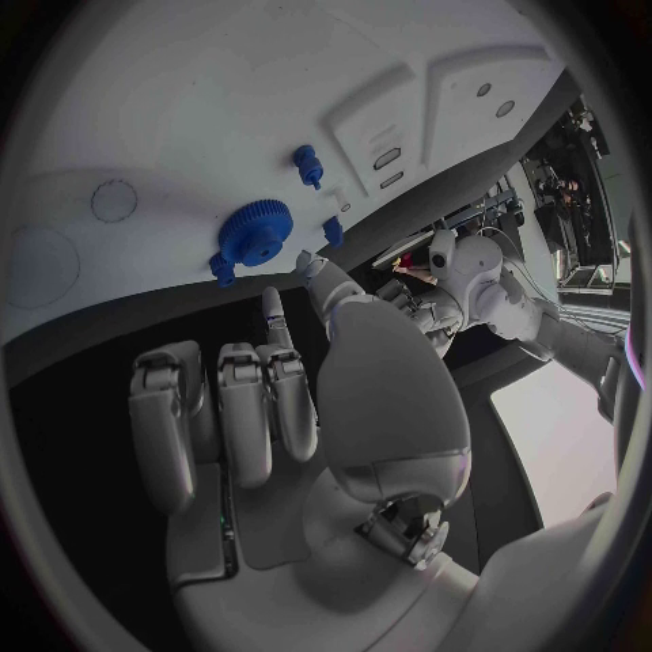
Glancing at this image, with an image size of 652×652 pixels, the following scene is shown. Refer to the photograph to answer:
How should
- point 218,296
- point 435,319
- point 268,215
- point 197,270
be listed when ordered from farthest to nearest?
point 218,296 → point 435,319 → point 197,270 → point 268,215

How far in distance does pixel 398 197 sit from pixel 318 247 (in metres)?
0.13

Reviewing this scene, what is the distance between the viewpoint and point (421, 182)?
0.20 metres

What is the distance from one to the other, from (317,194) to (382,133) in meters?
0.07

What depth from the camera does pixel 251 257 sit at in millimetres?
135

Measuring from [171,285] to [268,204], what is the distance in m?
0.11

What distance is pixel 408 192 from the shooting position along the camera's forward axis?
21.2 cm

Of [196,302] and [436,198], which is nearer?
[196,302]

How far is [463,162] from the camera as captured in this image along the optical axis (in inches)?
6.78

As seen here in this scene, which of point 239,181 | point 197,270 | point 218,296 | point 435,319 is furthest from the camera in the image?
point 218,296

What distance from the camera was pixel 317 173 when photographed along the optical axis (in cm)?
8.9

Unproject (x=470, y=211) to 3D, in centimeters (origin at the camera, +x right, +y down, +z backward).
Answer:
(109.5, -67.3, -96.5)

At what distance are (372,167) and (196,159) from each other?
118 mm

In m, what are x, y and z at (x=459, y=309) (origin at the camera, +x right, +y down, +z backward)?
(0.186, -0.018, -0.202)

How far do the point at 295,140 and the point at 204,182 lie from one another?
0.166ft

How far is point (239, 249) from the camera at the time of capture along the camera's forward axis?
128 millimetres

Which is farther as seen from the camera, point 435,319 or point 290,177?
point 435,319

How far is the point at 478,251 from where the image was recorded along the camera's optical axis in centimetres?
18.4

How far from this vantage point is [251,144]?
6.7 cm

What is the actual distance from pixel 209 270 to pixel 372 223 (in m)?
0.25

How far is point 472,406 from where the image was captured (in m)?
1.75

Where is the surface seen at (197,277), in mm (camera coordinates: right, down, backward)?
(-119, -37, -150)

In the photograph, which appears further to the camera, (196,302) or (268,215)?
(196,302)
